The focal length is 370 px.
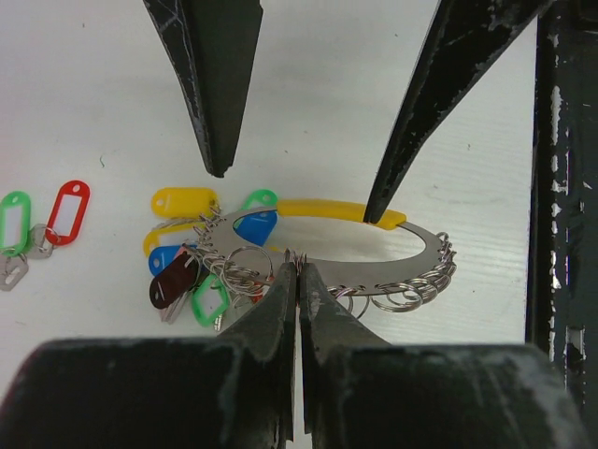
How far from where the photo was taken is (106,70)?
0.942ft

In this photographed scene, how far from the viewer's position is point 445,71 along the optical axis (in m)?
0.082

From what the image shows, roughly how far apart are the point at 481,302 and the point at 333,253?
10.0 centimetres

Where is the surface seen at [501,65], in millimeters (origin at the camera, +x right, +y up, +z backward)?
(148, 120, -272)

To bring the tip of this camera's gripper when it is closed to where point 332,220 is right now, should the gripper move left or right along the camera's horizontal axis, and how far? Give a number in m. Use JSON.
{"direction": "right", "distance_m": 0.021}

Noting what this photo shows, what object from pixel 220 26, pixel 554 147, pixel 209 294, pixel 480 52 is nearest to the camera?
pixel 480 52

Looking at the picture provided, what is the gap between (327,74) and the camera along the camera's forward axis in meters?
0.277

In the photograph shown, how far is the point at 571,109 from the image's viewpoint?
0.847 ft

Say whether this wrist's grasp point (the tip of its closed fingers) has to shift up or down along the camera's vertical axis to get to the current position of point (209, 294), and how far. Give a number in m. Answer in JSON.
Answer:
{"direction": "down", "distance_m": 0.026}

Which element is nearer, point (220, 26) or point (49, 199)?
point (220, 26)

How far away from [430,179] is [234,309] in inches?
6.27

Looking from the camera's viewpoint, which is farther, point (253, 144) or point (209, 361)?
point (253, 144)

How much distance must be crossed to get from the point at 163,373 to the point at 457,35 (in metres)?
0.081

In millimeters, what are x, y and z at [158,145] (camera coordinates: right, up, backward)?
(-108, 58, -269)

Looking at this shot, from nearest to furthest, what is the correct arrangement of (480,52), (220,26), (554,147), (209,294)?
(480,52)
(220,26)
(209,294)
(554,147)

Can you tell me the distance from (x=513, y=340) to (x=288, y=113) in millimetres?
214

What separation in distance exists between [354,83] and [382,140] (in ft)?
0.167

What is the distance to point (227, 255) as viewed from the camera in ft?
0.590

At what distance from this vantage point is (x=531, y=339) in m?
0.225

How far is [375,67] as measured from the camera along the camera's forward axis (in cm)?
27.6

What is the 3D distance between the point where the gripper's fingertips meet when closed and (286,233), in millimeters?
100

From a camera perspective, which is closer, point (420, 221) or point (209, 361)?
point (209, 361)

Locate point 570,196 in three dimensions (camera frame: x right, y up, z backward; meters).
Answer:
(0.179, 0.018, -0.243)

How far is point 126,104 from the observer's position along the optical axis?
0.279m

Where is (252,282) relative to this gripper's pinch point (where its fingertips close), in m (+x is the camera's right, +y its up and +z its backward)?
(-0.021, -0.008, -0.016)

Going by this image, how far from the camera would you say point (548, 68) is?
26.9 centimetres

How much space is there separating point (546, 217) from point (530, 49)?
13.3 cm
